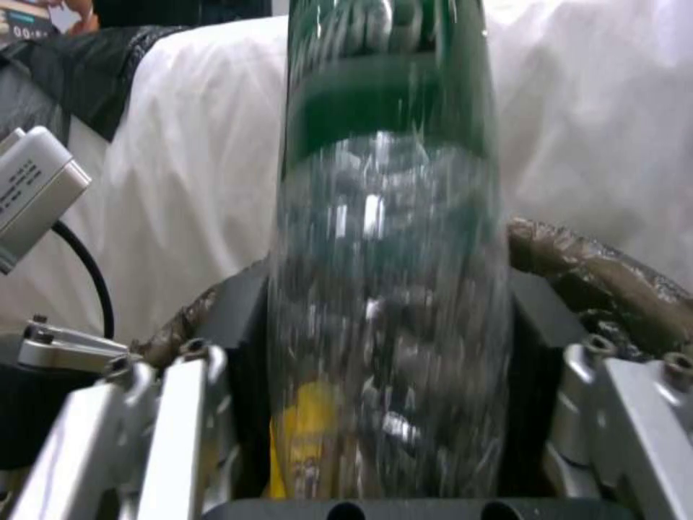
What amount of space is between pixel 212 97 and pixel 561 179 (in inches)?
11.46

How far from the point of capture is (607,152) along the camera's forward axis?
7.98 inches

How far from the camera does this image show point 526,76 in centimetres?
22.5

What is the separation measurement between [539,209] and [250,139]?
0.748 ft

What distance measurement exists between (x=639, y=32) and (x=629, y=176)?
6.7 centimetres

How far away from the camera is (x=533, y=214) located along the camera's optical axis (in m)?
0.218

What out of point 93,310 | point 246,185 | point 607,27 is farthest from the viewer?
point 93,310

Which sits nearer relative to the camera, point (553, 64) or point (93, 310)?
point (553, 64)

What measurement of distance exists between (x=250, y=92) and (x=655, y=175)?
28.8cm

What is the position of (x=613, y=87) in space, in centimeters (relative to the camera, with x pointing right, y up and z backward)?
(15.6, 7.5, -20.6)

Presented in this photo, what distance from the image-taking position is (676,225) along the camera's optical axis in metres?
0.188

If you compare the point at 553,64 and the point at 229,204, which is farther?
the point at 229,204

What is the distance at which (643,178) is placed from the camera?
195 millimetres

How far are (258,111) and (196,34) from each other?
0.127 meters

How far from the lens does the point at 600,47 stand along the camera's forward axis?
0.212m

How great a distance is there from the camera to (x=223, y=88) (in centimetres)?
32.3

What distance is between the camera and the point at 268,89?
300 mm

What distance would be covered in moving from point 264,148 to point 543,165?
0.686ft

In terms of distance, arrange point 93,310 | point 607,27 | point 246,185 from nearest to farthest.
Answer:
point 607,27 → point 246,185 → point 93,310

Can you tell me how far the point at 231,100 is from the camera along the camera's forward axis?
317mm

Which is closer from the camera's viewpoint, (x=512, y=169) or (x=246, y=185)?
(x=512, y=169)

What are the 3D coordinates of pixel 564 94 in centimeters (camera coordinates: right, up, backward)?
(13.4, 7.5, -21.6)

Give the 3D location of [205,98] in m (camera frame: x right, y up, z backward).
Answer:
(-0.135, 0.113, -0.333)
